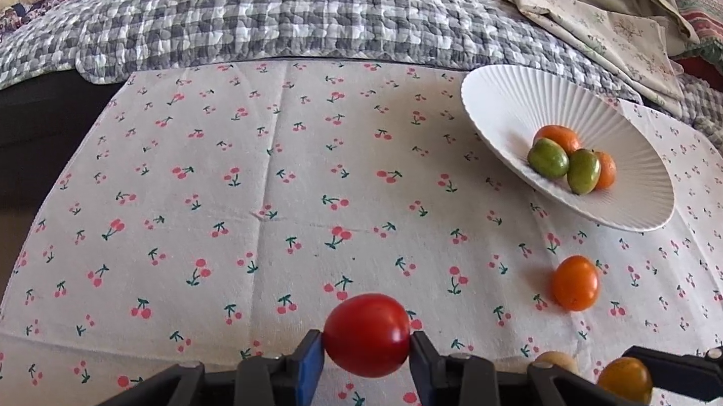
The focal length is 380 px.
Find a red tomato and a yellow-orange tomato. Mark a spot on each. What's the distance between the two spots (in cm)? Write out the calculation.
Red tomato: pixel (365, 335), depth ≈ 13.9 cm
Yellow-orange tomato: pixel (626, 377), depth ≈ 12.8 cm
Difference across the image ≈ 11.5 cm
Depth difference = 13.9 − 12.8 = 1.1 cm
Straight-line distance = √(difference across the image² + depth difference²) = √(11.5² + 1.1²) = 11.6 cm
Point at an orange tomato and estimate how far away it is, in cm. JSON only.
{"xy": [575, 281], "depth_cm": 20.7}
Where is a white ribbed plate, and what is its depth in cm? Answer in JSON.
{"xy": [508, 103], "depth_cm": 31.4}
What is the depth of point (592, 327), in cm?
21.2
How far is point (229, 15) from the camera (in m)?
0.329
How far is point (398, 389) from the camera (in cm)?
18.3
